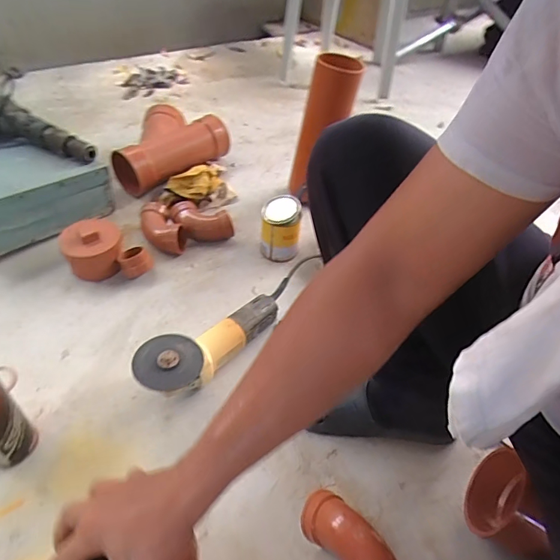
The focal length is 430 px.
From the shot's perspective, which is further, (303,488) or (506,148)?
(303,488)

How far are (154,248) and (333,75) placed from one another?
48.6 cm

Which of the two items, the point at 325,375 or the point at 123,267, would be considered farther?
the point at 123,267

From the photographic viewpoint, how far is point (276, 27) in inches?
58.92

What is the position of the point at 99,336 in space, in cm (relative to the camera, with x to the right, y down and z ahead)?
(-31.5, 9.9, 75.1)

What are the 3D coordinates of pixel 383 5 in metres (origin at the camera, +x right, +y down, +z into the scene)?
(0.319, -0.849, 1.326)

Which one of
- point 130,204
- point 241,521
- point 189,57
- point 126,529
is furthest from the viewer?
point 189,57

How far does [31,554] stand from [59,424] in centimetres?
16.7

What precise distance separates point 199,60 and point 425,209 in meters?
1.351

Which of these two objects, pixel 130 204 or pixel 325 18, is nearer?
pixel 130 204

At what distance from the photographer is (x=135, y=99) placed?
1.289 meters

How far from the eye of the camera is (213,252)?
89.9 cm

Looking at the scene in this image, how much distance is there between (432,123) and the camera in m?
1.329

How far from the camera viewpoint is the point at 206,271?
868mm

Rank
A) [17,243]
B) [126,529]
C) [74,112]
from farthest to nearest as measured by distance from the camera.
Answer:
[74,112] > [17,243] > [126,529]

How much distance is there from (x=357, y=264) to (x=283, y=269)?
54.7 cm

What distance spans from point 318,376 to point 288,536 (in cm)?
32.4

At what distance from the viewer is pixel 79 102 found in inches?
51.59

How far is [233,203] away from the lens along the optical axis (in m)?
1.005

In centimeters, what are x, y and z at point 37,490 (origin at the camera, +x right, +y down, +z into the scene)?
(-32.4, 28.1, 57.3)

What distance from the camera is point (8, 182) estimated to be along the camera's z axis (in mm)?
824

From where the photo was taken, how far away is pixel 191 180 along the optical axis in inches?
38.19

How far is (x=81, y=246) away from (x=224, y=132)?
0.472 meters
